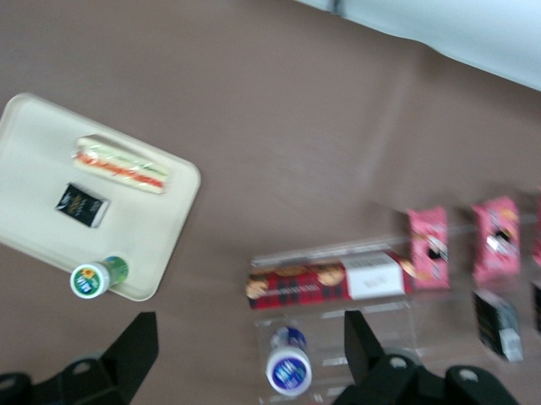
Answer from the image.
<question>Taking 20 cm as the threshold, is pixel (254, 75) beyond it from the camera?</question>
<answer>Yes.</answer>
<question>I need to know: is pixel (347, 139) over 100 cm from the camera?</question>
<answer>No.</answer>
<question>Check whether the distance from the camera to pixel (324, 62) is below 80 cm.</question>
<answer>Yes.</answer>
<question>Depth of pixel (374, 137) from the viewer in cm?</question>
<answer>56.1</answer>
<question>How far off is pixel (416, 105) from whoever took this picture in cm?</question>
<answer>55.6</answer>
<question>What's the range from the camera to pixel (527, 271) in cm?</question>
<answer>54.4</answer>
